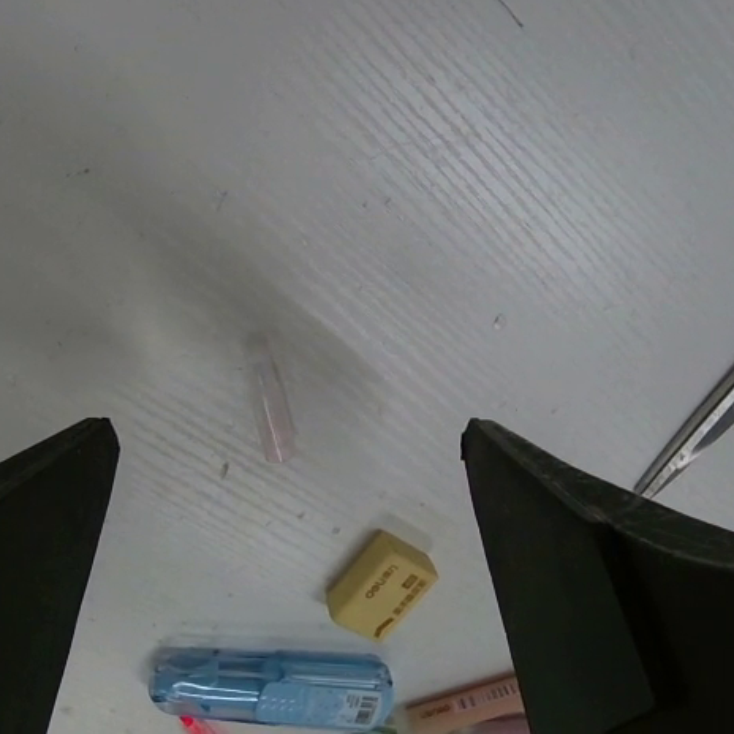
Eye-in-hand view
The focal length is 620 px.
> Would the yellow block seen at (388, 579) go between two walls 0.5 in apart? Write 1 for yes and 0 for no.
0
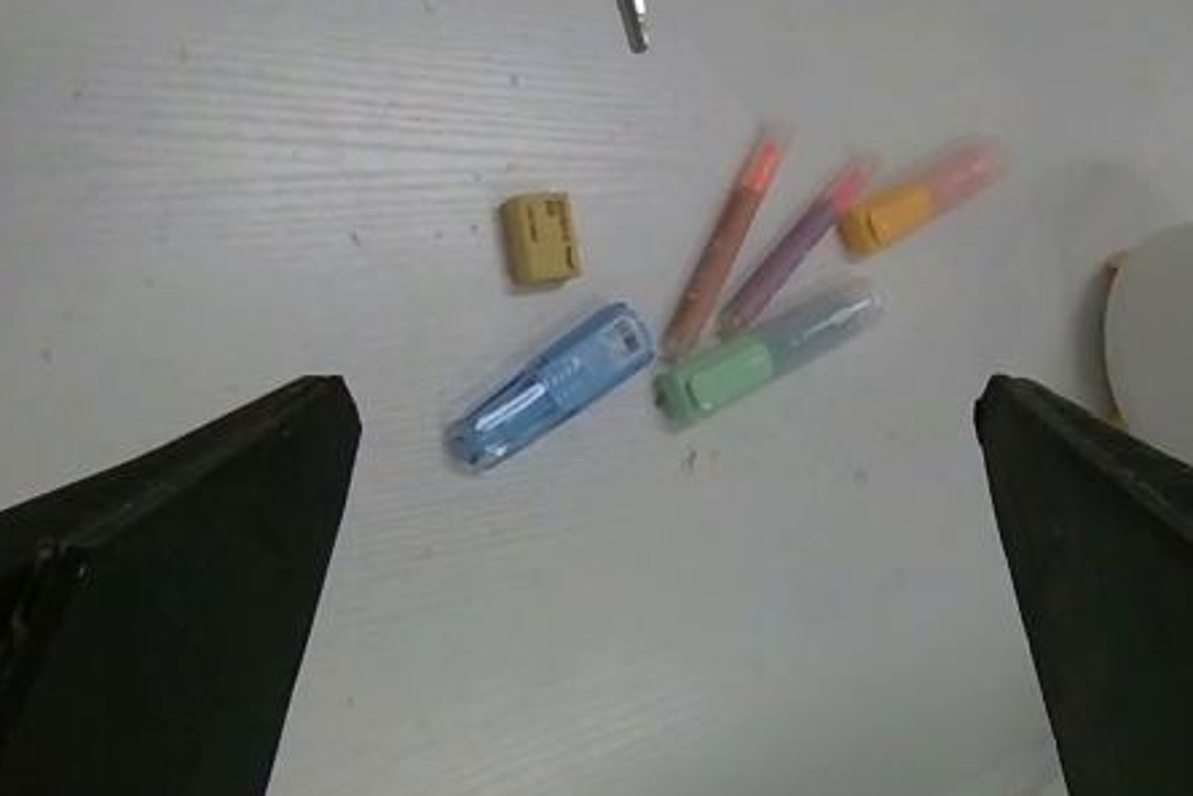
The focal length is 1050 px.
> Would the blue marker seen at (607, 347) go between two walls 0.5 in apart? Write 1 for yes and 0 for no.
0
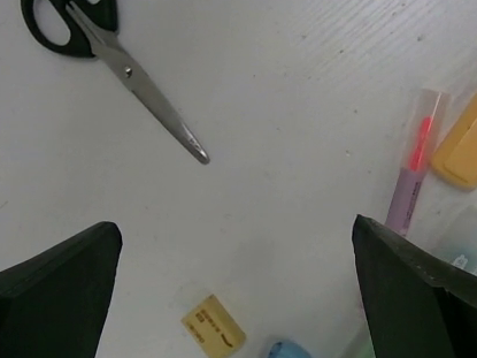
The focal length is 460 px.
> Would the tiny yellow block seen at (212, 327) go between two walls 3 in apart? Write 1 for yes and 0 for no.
1
